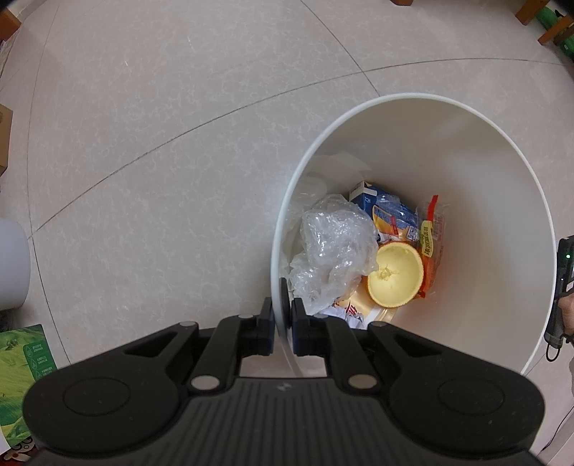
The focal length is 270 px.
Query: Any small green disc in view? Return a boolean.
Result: False
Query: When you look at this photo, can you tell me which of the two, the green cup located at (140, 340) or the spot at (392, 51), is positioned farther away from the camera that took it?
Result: No green cup visible
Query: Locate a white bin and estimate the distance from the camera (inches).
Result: (502, 201), 7.1 inches
